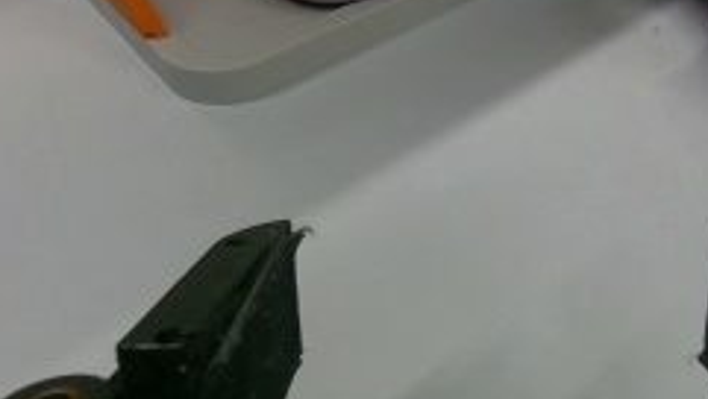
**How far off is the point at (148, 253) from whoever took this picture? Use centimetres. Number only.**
16.3

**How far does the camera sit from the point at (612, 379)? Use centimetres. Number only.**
12.6

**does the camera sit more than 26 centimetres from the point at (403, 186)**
no

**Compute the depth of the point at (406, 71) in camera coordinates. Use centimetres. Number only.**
20.2

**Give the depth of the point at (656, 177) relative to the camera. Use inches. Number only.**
6.4

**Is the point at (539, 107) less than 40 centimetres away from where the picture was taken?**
yes

